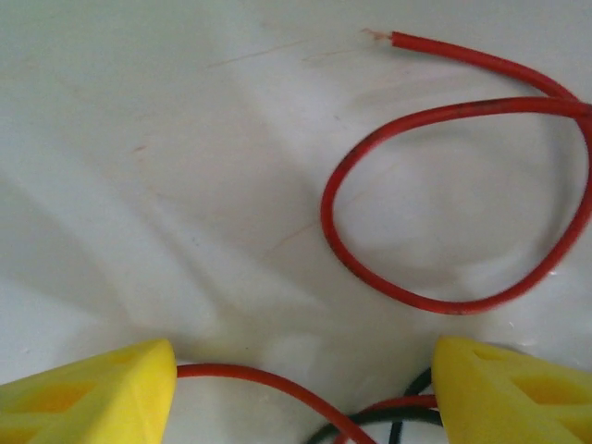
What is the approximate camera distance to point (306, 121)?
3.62 inches

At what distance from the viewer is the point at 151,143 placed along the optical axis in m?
0.095

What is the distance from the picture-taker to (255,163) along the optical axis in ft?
0.307

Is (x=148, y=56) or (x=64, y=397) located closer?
(x=64, y=397)

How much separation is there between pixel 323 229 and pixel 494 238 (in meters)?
0.044

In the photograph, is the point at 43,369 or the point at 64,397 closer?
the point at 64,397

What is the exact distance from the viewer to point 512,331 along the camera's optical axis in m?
0.093

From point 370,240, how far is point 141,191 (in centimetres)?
6.2

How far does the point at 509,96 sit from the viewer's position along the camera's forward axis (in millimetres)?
89

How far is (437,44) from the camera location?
8.7cm

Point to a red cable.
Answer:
(257, 376)

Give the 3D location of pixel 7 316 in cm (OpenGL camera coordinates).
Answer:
(-8.1, -2.7, -10.1)

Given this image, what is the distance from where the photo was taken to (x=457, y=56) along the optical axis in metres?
0.087

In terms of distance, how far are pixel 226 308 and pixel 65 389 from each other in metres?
0.039

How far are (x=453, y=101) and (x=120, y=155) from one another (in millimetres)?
86

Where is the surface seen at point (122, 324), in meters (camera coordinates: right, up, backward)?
(-0.048, -0.028, -0.099)

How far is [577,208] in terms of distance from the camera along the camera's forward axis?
9.0 centimetres
